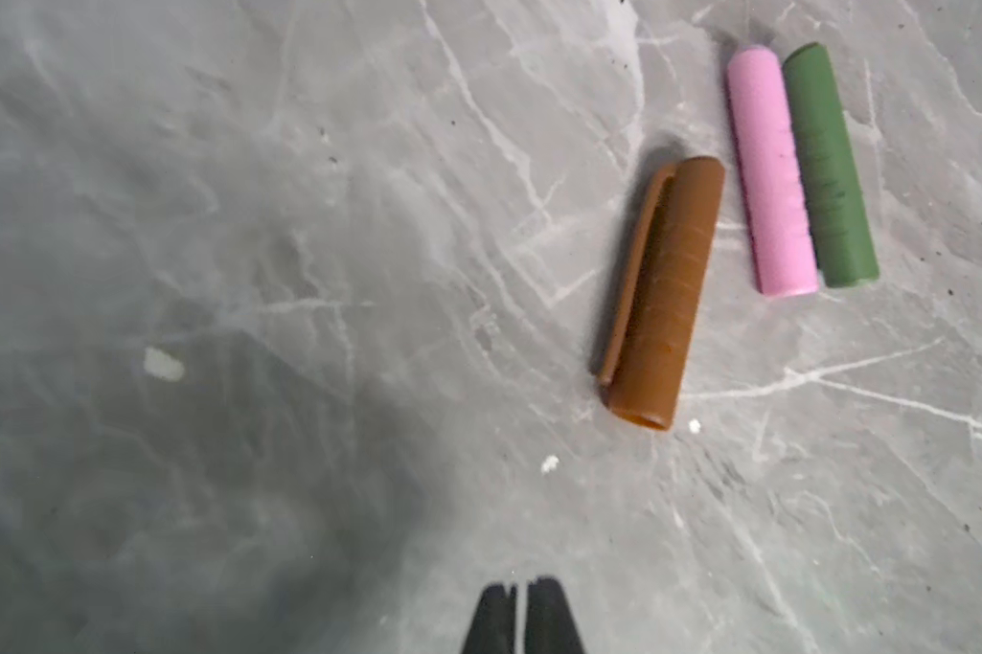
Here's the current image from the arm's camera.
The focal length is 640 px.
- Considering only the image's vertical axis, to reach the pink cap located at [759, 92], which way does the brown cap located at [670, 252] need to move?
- up
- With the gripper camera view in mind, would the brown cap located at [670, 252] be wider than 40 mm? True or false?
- false
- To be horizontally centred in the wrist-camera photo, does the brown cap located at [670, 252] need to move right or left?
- left
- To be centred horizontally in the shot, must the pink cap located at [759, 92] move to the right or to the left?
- left
